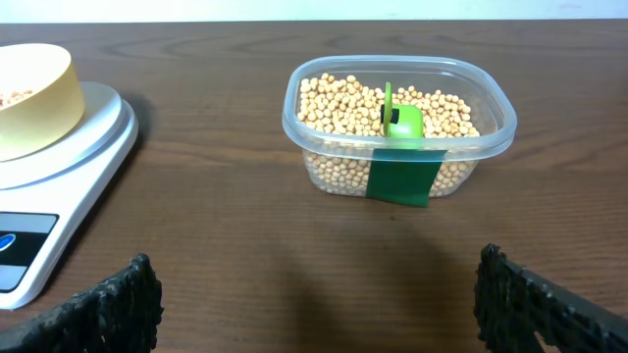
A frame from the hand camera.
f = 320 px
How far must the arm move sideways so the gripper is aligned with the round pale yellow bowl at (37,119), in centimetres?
For the round pale yellow bowl at (37,119): 20.1 cm left.
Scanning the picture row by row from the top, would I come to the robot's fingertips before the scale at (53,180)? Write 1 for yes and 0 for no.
0.
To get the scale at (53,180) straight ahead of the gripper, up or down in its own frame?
In gripper coordinates, the vertical direction toward the scale at (53,180) is down.
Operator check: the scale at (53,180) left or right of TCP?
The scale at (53,180)? left.
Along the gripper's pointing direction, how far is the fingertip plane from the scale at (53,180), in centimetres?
Around 15.0 cm forward.
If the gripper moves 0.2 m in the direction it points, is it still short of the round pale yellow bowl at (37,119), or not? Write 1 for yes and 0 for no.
0
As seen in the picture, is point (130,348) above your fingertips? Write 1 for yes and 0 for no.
0.
